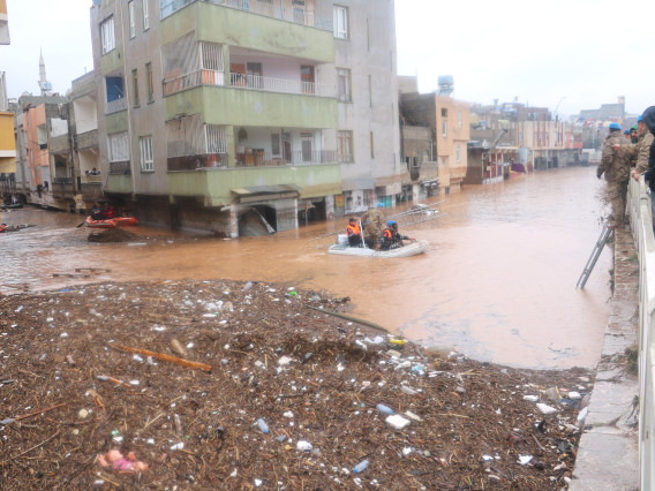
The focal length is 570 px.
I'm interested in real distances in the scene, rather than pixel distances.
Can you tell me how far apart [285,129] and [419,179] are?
14.2m

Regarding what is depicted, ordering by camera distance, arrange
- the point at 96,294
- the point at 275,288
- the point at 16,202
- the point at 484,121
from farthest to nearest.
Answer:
the point at 484,121
the point at 16,202
the point at 275,288
the point at 96,294

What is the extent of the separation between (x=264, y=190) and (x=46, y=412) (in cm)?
1738

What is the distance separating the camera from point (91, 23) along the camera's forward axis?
29705 millimetres

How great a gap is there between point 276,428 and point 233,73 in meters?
18.7

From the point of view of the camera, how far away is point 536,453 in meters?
4.47

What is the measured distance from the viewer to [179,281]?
1097cm

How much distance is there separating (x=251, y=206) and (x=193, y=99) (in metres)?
4.53

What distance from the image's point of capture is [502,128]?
7082 centimetres

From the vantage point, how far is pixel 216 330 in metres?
6.81

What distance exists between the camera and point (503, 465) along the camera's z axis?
433cm

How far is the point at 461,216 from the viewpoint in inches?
1111

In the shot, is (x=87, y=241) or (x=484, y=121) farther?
(x=484, y=121)

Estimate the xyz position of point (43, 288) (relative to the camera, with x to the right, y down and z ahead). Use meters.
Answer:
(-6.15, 0.94, 12.55)

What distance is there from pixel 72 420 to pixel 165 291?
15.0 ft

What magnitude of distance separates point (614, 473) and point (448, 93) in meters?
62.7

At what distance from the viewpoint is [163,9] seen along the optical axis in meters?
22.7

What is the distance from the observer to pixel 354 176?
29.3 meters

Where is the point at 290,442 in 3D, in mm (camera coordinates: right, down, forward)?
(-304, 1598, 4658)

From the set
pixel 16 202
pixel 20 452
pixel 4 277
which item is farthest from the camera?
pixel 16 202

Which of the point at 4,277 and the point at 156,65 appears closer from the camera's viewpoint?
the point at 4,277

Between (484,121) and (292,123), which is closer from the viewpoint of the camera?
(292,123)

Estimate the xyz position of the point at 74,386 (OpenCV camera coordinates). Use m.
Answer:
(-2.28, 1.27, 5.21)
